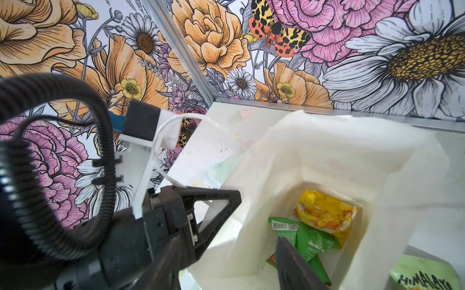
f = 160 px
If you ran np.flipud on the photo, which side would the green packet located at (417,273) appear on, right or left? right
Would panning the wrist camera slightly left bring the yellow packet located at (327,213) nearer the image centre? no
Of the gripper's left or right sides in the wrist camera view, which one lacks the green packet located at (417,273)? left
